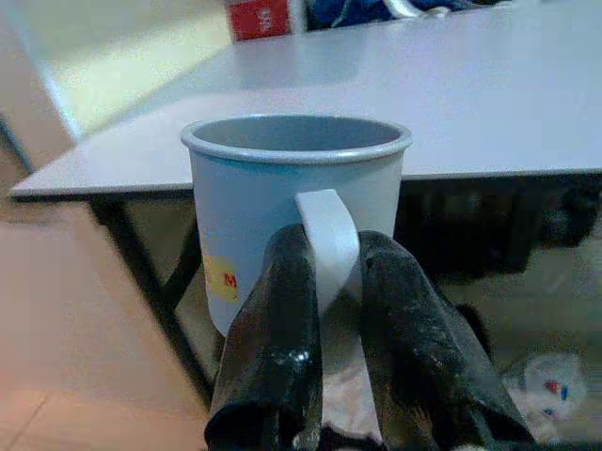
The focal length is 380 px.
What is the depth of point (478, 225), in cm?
89.9
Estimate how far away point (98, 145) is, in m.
0.46
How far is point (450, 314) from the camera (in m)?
0.07
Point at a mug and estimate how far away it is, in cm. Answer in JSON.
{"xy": [270, 173], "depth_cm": 10.0}
